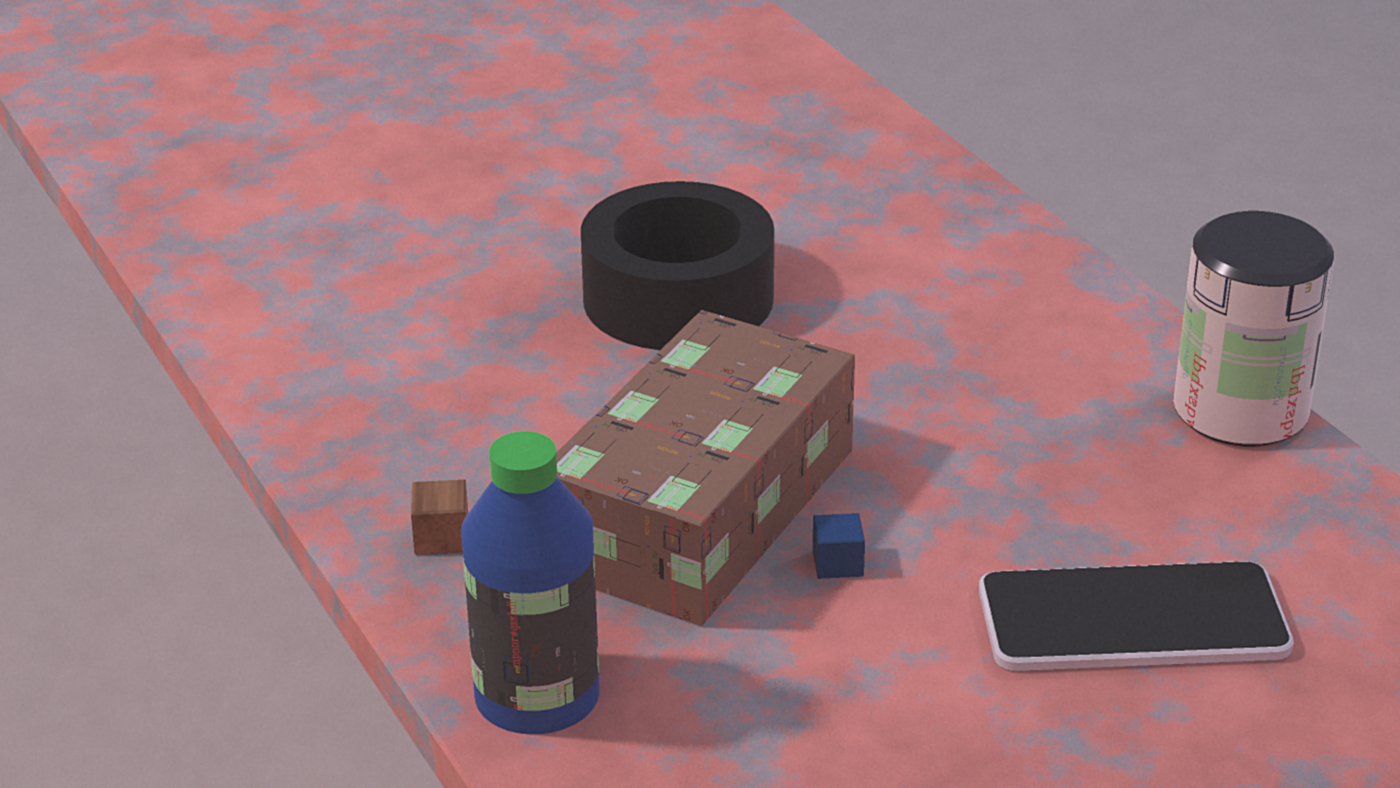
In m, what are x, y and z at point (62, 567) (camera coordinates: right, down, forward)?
(-0.618, 0.168, 2.422)

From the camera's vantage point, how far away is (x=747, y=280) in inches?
56.51

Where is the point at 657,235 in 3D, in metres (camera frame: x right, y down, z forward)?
(-0.026, -0.096, 1.506)

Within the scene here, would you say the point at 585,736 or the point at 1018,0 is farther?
the point at 1018,0

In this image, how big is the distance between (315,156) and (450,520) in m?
0.44

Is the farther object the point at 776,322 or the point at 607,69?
the point at 607,69

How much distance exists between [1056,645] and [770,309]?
341mm

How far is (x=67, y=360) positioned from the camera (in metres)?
2.72

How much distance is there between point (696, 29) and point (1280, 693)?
77.0cm

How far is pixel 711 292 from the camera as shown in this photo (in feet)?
4.67

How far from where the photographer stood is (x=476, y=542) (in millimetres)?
1126

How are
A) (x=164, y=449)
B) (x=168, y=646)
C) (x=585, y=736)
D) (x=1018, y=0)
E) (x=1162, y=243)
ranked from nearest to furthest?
(x=585, y=736)
(x=168, y=646)
(x=164, y=449)
(x=1162, y=243)
(x=1018, y=0)

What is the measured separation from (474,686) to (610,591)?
0.337ft

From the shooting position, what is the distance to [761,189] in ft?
5.24

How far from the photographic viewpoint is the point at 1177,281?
2.84m

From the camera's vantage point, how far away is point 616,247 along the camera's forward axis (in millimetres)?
1446

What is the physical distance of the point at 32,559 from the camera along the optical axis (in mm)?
2433
